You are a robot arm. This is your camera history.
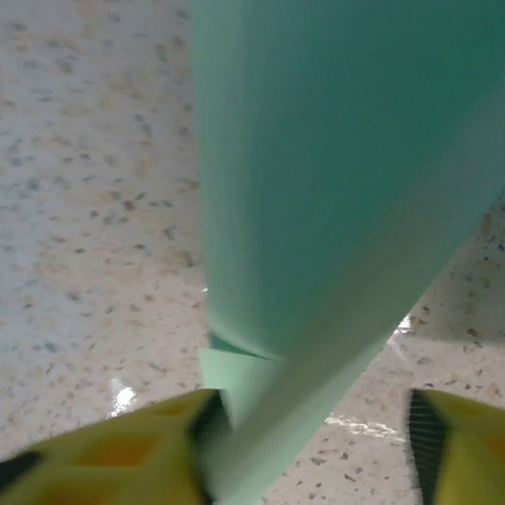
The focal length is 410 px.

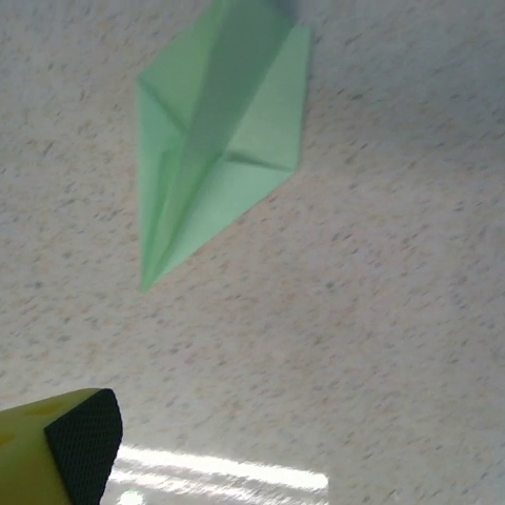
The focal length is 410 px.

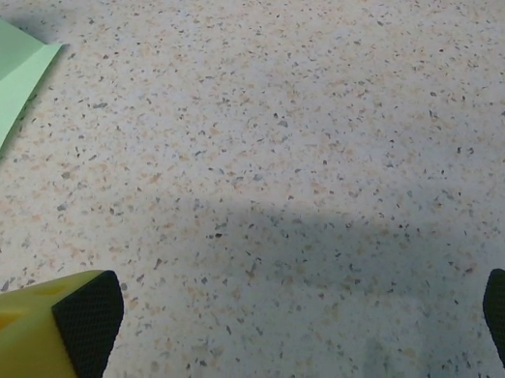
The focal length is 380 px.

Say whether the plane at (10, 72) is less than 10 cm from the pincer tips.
No
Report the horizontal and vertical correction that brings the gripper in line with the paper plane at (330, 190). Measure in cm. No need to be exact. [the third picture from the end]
Right by 0 cm and up by 4 cm
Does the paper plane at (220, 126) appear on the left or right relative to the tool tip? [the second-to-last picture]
Left
